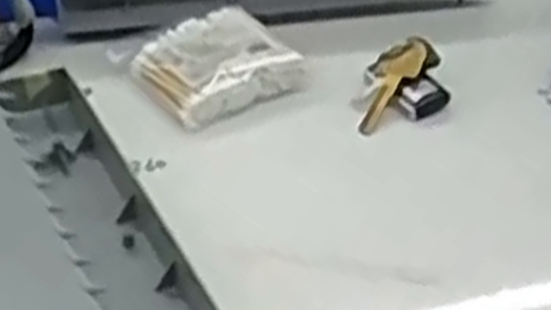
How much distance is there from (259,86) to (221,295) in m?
0.159

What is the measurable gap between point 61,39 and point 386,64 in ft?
0.735

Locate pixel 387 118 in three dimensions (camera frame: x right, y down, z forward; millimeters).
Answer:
(71, -23, 679)

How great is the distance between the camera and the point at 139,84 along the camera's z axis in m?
0.698

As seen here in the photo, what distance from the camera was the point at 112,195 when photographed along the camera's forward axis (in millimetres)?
623

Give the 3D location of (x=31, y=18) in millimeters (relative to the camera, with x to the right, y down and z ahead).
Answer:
(-163, -91, 746)

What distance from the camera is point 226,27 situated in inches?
28.26

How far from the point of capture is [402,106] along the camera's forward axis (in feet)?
2.255

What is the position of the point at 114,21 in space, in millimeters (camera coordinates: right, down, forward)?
(-111, -92, 766)

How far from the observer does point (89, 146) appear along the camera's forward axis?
2.126 feet

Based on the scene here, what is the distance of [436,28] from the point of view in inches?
32.43

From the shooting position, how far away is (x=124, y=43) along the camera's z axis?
73.5cm

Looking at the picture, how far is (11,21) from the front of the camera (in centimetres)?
75.4

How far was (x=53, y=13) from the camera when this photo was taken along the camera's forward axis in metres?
0.747
